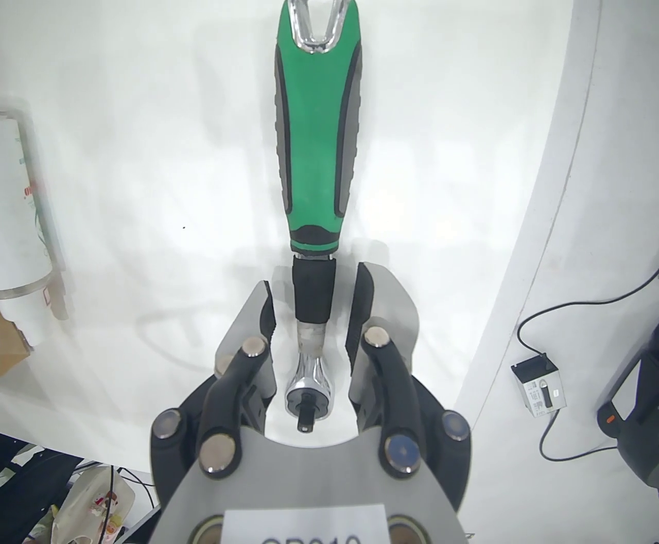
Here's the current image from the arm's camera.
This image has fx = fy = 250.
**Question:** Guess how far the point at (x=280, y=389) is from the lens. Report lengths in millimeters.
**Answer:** I'd say 182 mm.

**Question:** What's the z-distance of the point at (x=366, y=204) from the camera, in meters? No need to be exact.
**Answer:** It's about 0.12 m away.

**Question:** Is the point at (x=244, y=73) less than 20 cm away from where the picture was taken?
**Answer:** yes

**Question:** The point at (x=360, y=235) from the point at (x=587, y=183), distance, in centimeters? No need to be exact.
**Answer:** The distance is about 98 cm.

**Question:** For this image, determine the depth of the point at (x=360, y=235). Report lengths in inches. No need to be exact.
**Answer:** I'd estimate 5 in.

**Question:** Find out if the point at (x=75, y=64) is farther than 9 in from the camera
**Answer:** no

